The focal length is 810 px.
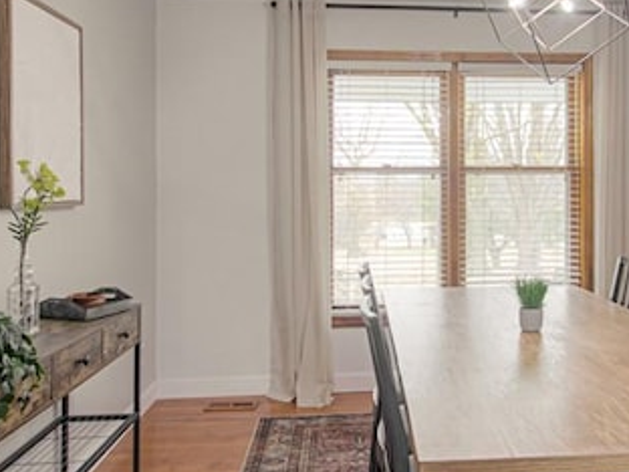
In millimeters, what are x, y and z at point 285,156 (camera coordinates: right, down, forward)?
(-162, -474, 4893)

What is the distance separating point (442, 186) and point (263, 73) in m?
1.29

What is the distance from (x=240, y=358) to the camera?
5.06m

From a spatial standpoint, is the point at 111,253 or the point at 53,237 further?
the point at 111,253

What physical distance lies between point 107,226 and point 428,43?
2.22m

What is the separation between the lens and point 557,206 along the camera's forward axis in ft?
16.4

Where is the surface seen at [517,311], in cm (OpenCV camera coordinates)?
(79, 29, 307)

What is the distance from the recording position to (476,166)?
4977 mm

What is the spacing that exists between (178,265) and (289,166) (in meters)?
0.90

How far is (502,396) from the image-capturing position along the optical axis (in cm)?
183

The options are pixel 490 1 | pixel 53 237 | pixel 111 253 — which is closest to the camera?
pixel 53 237

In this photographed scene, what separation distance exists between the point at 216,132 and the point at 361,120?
88cm

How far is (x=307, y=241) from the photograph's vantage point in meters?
4.83

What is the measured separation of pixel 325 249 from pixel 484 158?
3.78ft

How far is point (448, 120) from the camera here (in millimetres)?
4970

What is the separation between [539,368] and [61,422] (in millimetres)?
1843

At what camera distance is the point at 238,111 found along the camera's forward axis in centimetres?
500

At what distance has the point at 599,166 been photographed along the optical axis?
4.79m

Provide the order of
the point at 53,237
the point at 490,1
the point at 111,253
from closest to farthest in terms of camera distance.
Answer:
1. the point at 53,237
2. the point at 111,253
3. the point at 490,1

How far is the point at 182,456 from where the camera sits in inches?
152

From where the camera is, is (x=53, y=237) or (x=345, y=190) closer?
(x=53, y=237)

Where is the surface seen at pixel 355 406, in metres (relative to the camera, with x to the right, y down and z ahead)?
(0.25, 0.98, 4.69)

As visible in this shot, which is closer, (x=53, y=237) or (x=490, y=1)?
(x=53, y=237)
